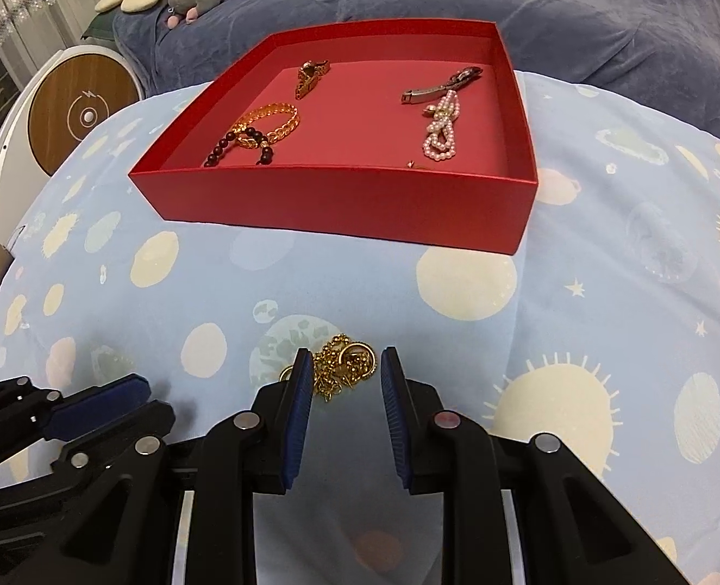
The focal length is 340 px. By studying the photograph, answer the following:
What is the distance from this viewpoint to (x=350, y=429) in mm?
132

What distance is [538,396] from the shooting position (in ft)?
0.41

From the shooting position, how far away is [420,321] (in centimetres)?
15.0

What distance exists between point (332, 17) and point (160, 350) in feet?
2.63

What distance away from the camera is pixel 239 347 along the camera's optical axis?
0.518 feet

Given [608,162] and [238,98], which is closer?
[608,162]

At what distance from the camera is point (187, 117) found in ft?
0.69

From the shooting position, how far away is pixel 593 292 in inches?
5.48

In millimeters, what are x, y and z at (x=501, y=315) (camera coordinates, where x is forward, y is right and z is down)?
(145, 65, 11)

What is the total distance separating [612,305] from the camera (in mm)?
134

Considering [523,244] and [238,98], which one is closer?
[523,244]

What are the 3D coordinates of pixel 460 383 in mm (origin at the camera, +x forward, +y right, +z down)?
(134, 42, 38)

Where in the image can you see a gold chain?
(342, 364)

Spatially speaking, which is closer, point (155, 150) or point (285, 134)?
point (155, 150)

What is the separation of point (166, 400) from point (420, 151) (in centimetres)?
21.4

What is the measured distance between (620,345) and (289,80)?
0.36 meters

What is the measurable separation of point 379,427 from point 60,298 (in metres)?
0.28

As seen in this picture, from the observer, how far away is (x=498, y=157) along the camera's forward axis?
7.53 inches
